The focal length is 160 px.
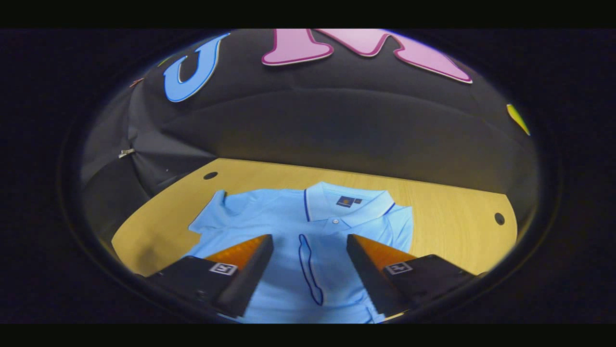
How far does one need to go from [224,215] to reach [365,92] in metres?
0.360

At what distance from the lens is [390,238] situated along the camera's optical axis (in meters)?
0.197

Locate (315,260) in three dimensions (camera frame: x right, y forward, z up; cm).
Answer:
(0.9, 18.1, -12.8)

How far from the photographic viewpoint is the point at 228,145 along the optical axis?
1.488 feet

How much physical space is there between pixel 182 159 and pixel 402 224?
33.70 inches

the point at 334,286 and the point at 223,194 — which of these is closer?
the point at 334,286

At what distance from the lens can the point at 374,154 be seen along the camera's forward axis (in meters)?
0.308

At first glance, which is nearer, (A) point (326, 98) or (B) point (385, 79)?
(B) point (385, 79)

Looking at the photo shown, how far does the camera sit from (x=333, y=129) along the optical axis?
29.2cm

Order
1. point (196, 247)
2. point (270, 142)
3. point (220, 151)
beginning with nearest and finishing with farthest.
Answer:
point (196, 247), point (270, 142), point (220, 151)

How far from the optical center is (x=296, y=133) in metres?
0.332

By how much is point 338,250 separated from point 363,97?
277mm

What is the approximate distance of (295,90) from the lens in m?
0.243

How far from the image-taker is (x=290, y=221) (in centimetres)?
24.9

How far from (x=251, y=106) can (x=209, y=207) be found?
10.55 inches

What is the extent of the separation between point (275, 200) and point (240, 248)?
0.188 metres

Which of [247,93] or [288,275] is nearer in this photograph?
[288,275]

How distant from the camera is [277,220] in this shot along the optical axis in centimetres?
25.5

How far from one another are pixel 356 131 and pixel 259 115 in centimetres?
21.8

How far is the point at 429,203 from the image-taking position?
0.249 metres

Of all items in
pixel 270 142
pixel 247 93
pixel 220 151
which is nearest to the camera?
pixel 247 93

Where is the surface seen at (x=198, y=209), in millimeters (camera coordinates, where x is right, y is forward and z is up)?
(-273, 304, -90)

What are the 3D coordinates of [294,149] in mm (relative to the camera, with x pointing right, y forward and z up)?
(-36, 375, 79)
